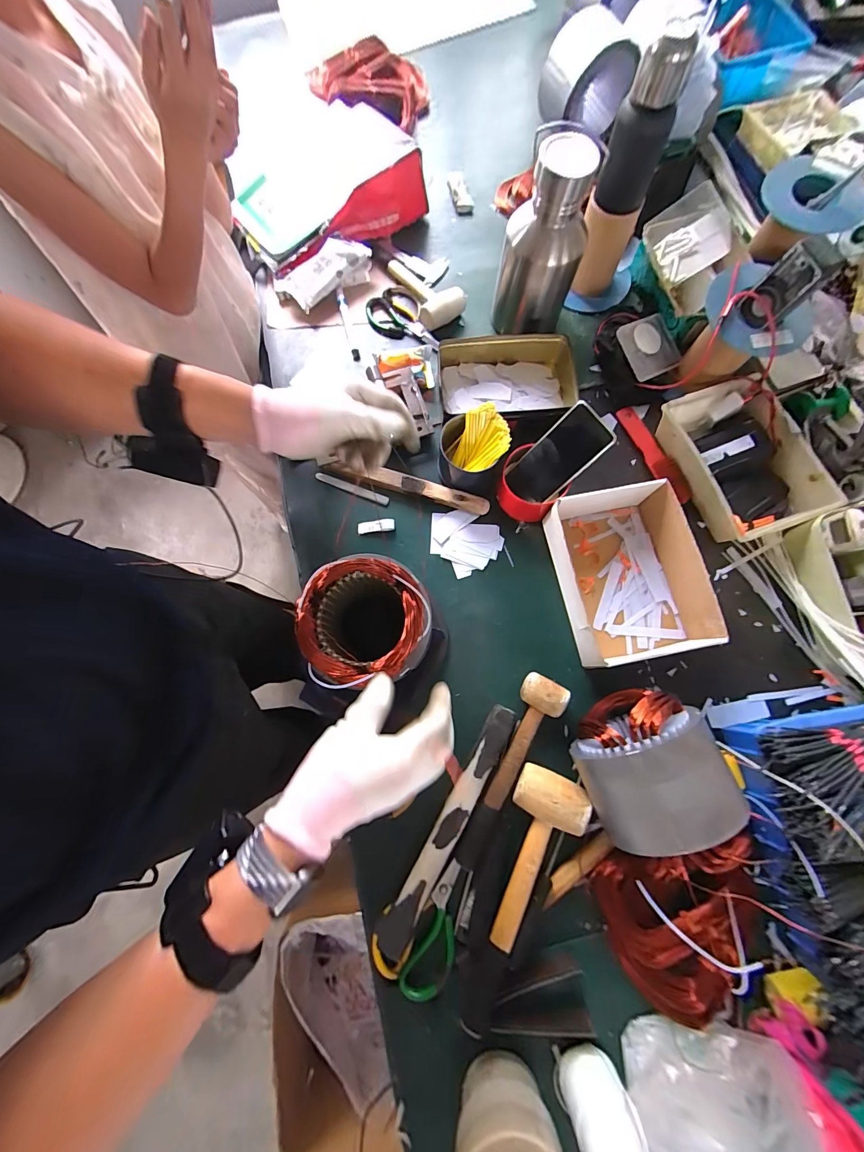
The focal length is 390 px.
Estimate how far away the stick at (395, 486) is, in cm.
63.9
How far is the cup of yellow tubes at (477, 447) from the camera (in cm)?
61.0
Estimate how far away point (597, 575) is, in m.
0.537
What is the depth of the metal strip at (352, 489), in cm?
64.8
